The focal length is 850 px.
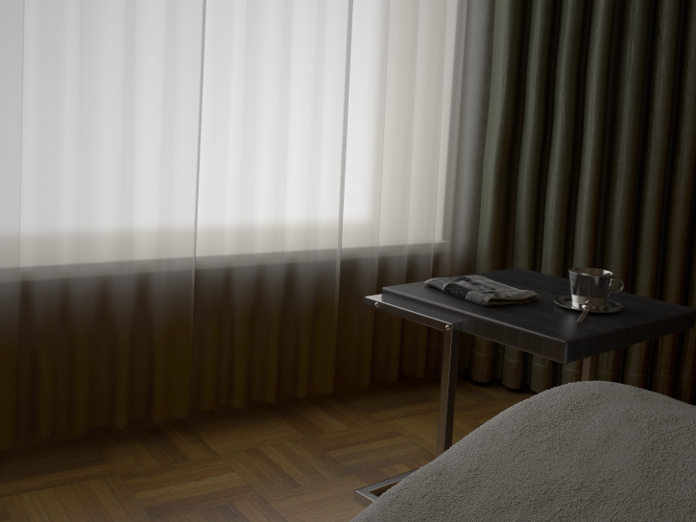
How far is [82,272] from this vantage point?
2188mm

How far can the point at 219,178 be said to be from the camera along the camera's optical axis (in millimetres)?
2352

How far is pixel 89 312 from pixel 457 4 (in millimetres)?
1467

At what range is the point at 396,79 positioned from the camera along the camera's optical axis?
8.57 ft

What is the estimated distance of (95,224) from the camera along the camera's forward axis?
7.22 ft

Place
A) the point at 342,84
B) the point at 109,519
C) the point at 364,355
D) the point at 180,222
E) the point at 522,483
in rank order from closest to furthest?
the point at 522,483 < the point at 109,519 < the point at 180,222 < the point at 342,84 < the point at 364,355

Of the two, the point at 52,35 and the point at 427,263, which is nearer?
the point at 52,35

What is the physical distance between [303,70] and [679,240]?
1289 mm

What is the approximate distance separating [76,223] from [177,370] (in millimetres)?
499

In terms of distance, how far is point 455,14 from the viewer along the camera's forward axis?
2.68m

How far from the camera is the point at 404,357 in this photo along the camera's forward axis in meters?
2.84

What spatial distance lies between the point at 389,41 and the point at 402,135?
0.29m

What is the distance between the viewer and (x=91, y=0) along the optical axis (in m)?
2.07

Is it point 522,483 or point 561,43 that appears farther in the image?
point 561,43

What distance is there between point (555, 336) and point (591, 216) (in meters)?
1.14

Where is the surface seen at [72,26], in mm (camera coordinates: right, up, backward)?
(-677, 578, -2089)

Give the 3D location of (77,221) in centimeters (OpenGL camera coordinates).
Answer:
(-68, 10, -217)

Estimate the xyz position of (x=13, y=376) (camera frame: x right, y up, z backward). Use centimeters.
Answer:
(-82, -28, -216)

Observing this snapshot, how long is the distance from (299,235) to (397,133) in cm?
46

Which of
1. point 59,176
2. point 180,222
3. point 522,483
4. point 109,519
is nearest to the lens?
point 522,483

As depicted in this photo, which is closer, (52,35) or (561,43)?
(52,35)

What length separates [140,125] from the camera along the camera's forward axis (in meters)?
2.22

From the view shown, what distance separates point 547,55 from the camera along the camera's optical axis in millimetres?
2630
